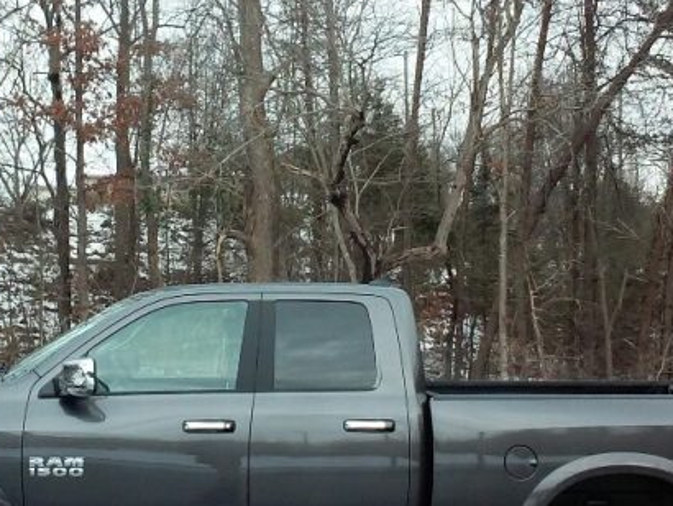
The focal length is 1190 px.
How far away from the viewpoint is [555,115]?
25.8 m

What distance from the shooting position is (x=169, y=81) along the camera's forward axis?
2879 cm

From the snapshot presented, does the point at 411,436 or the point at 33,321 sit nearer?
the point at 411,436

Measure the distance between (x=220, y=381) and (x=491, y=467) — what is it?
1355 mm

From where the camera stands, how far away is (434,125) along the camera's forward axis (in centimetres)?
3016

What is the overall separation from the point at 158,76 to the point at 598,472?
25.5 meters

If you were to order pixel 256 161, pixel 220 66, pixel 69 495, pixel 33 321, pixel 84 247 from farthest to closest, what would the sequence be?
pixel 33 321 → pixel 84 247 → pixel 220 66 → pixel 256 161 → pixel 69 495

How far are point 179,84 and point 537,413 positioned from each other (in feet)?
79.2

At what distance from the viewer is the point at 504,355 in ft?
93.6

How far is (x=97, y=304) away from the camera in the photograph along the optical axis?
36930 mm

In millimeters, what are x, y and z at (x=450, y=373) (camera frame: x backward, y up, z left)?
(-38319, -3826, -3610)

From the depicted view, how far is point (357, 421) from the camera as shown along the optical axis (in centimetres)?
570

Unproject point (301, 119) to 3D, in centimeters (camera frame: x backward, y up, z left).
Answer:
(-2062, 232, 61)

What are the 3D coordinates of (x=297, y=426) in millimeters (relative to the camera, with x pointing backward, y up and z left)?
(-5673, -819, 184)

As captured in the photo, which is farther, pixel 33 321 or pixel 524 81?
pixel 33 321

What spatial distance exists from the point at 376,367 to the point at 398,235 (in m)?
33.3

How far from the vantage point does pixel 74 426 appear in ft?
18.3

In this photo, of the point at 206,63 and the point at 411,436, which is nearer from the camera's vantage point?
the point at 411,436

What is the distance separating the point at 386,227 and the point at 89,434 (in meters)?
29.8

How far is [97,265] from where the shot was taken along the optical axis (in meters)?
38.0

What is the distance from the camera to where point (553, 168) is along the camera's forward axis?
33.6 m

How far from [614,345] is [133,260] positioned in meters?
15.7

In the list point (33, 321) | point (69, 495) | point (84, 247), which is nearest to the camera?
point (69, 495)
